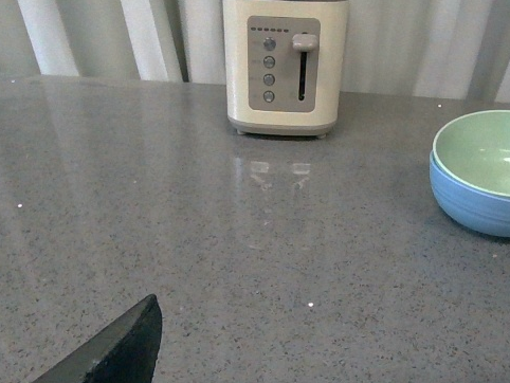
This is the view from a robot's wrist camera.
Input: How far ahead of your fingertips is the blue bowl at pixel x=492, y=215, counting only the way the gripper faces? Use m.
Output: Around 0.227 m to go.
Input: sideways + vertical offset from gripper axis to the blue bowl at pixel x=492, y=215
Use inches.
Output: Move the gripper 6.2 in right and 3.9 in down.
